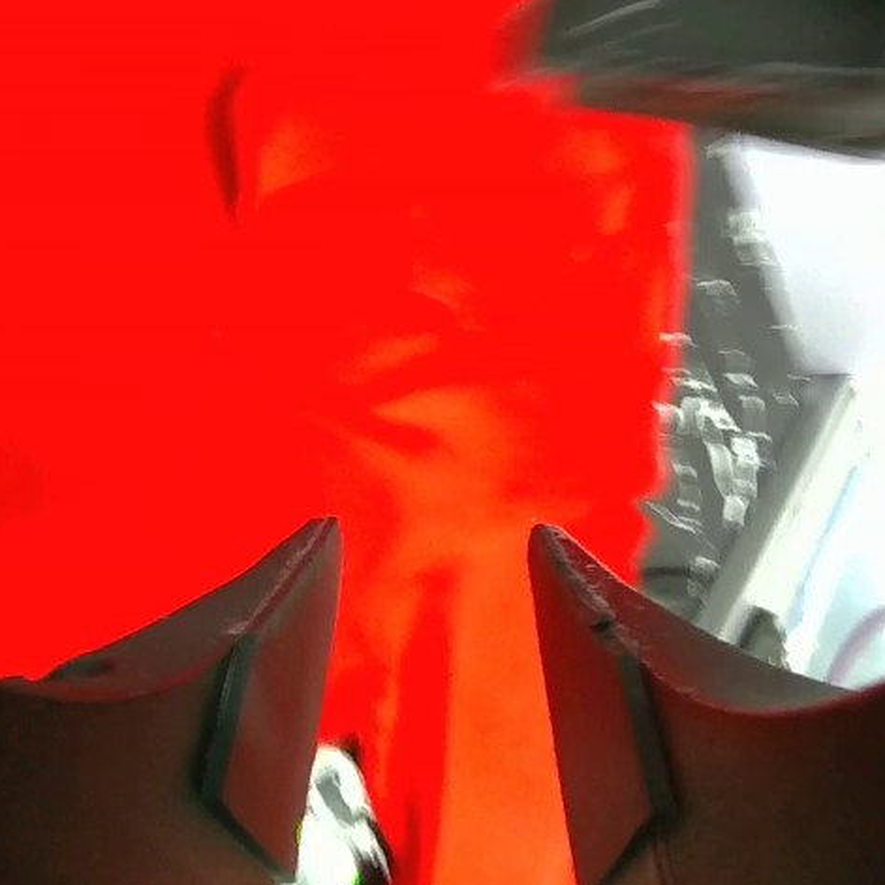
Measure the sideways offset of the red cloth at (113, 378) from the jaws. The lateral offset of the red cloth from the gripper fingertips is 8.6 cm left.
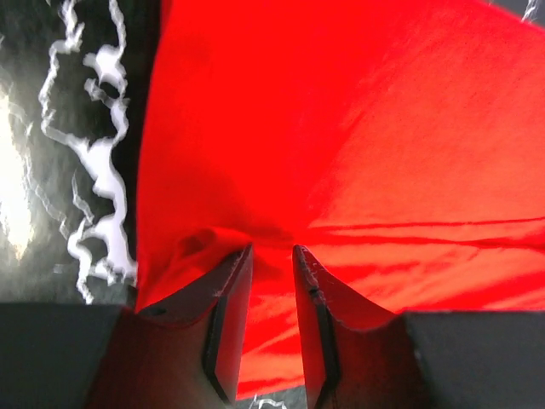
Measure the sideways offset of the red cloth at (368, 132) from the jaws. The lateral offset of the red cloth at (368, 132) from the gripper fingertips is 4.5 cm right.
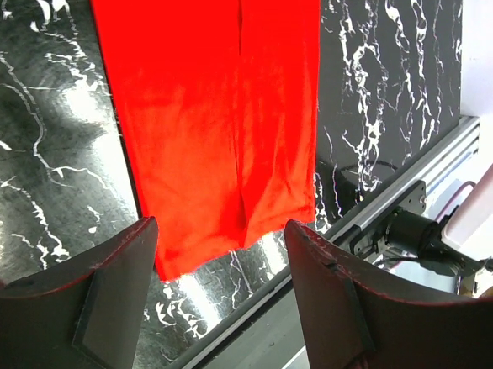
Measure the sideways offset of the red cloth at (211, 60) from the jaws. The lateral offset of the red cloth from the gripper fingertips is 1.2 cm left.
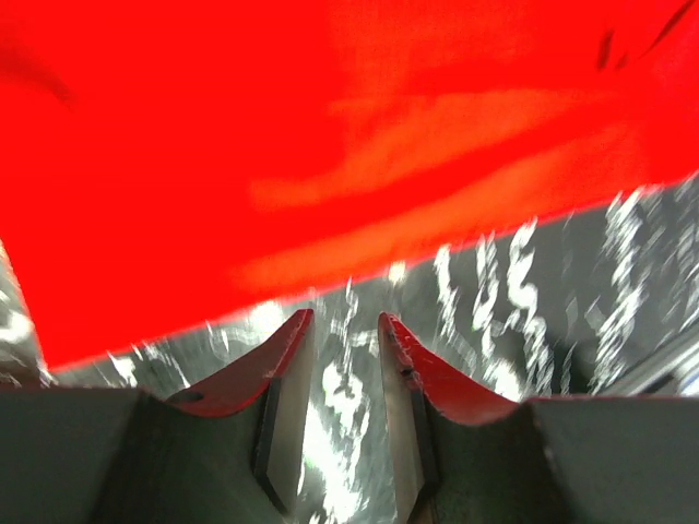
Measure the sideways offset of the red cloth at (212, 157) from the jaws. The lateral offset of the red cloth from the gripper fingertips is 6.6 cm left.
